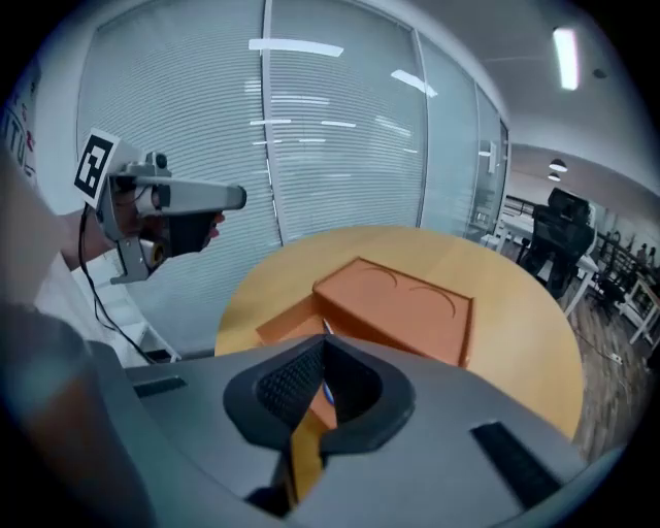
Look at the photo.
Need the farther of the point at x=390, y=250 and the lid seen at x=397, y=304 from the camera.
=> the point at x=390, y=250
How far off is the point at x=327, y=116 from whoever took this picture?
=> about 631 mm
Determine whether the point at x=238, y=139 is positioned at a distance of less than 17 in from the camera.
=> no
